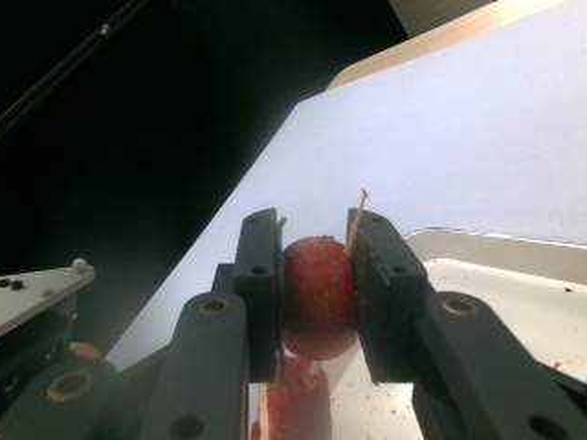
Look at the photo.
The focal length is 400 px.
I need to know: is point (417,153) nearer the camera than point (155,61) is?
Yes.

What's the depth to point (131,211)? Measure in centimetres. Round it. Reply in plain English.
The estimated depth of point (131,211) from the camera is 99 centimetres.

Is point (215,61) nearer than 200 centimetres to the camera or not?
Yes.

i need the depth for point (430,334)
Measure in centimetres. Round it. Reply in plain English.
The camera sees point (430,334) at a depth of 7 centimetres.

